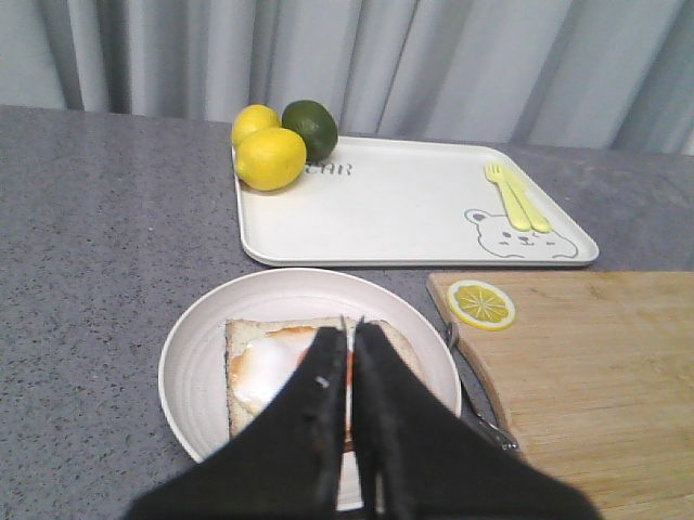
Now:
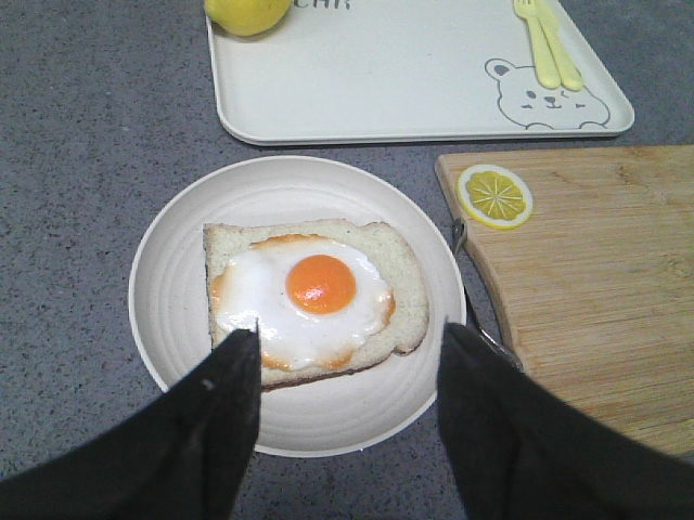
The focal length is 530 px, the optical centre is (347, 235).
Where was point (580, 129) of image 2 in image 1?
[552, 259]
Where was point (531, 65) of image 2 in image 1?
[505, 214]
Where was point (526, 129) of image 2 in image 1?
[505, 259]
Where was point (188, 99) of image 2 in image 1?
[216, 234]
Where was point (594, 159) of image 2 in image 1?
[567, 280]
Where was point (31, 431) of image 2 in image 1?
[56, 494]
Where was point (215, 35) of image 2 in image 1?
[241, 189]
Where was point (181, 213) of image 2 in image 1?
[207, 311]
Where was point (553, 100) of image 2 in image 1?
[526, 239]
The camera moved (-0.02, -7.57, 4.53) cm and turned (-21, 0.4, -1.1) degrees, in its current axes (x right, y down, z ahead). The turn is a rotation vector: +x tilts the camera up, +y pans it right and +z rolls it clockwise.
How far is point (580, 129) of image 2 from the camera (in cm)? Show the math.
Same point in image 1: (552, 259)
Lens distortion: small
Without the rotation = (552, 259) rotated by (21, -0.4, 1.1) degrees = (560, 63)
Shift in y = 63 - 129 = -66 px
Pixels from centre = 63 - 235 = -172 px
Depth = (focal length · move down - pixels from centre · move ahead) / shift = (530 · (-7.57) - (-172) · 4.53) / (-66) = (-4012.1 - (-779.16)) / (-66) = -3232.94 / (-66) = 49.0 cm
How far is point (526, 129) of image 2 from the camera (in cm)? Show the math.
Same point in image 1: (505, 259)
Lens distortion: small
Without the rotation = (505, 259) rotated by (21, -0.4, 1.1) degrees = (510, 62)
Shift in y = 62 - 129 = -67 px
Pixels from centre = 62 - 235 = -173 px
Depth = (focal length · move down - pixels from centre · move ahead) / shift = (530 · (-7.57) - (-173) · 4.53) / (-67) = (-4012.1 - (-783.69)) / (-67) = -3228.41 / (-67) = 48.2 cm
